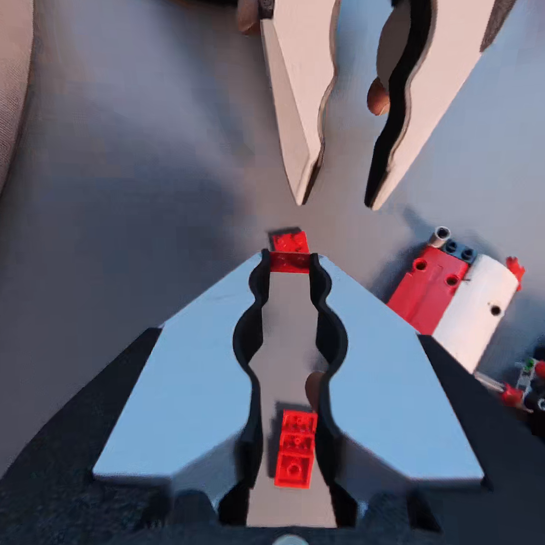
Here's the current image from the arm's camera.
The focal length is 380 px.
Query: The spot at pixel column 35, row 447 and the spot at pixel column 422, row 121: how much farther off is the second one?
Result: 7.0 centimeters
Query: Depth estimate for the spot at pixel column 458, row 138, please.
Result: 20.8 centimeters
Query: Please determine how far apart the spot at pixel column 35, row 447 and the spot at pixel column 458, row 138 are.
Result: 22.6 centimeters
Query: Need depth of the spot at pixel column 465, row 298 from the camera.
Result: 17.3 centimeters
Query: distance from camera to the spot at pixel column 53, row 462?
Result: 6.6 centimeters
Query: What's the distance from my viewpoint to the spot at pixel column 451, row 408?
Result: 7.2 centimeters
